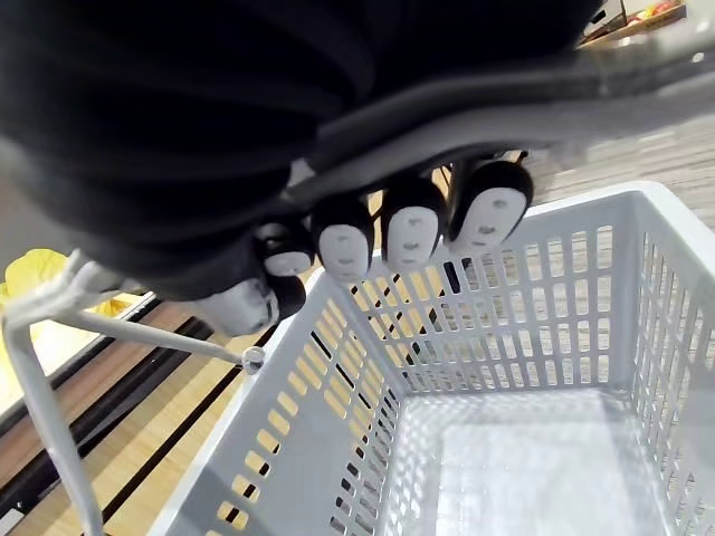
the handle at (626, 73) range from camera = 5.6 cm
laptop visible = False
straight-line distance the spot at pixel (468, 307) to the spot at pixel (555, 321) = 7.0 cm
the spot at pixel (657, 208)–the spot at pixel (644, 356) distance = 12.7 cm
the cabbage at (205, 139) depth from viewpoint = Can't see any cabbage
